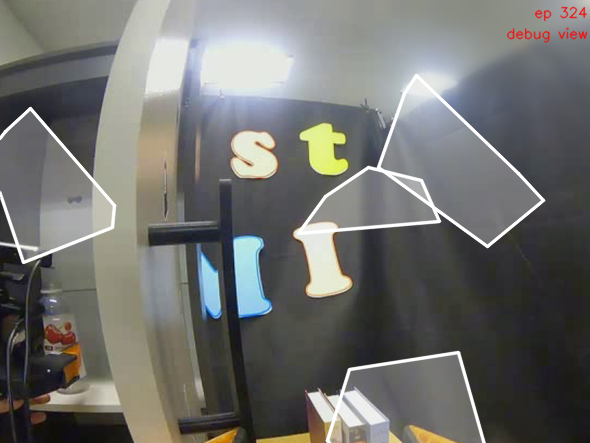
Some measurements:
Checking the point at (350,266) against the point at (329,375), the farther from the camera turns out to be the point at (350,266).
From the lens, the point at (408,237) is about 112.7 cm away.
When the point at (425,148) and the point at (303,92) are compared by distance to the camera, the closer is the point at (425,148).
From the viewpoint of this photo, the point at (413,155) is 117.7 cm away.
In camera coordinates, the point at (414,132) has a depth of 118.1 cm.
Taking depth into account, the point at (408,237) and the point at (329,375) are 59.0 cm apart.
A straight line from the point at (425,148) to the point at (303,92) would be 70.8 cm long.
